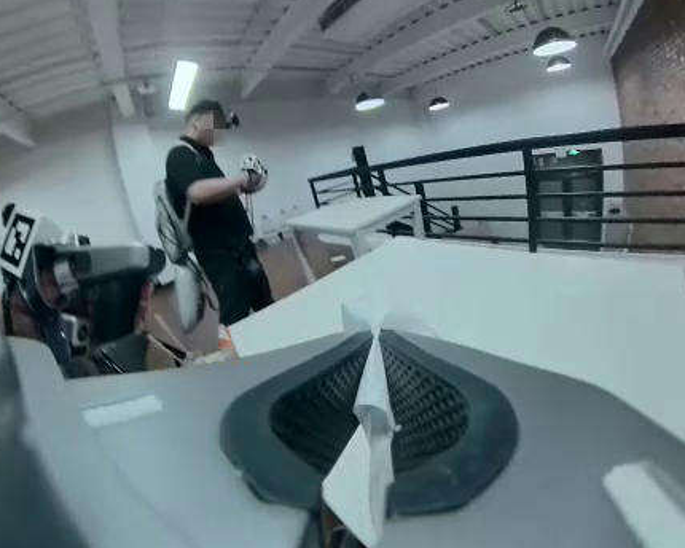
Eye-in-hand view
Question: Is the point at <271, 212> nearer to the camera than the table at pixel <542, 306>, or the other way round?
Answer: The table at pixel <542, 306> is nearer the lens.

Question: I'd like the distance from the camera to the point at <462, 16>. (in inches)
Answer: 59.4 in from the camera.

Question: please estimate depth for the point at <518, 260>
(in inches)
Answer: About 17.9 in.

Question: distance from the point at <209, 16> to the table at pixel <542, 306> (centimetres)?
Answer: 309.1 cm

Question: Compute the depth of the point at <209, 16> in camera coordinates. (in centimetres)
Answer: Roughly 134.4 cm.

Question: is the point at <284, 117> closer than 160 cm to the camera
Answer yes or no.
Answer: No

